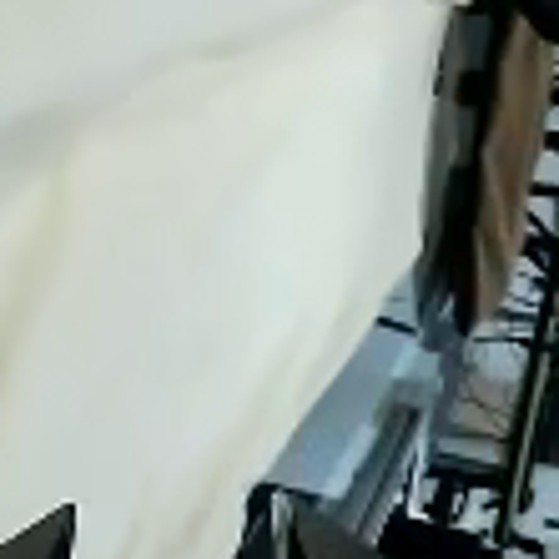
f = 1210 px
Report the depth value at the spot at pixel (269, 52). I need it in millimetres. 440 mm
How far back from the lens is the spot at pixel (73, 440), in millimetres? 338 mm
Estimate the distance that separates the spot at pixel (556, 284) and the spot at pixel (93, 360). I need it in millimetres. 2598 mm
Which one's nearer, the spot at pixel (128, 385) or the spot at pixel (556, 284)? the spot at pixel (128, 385)
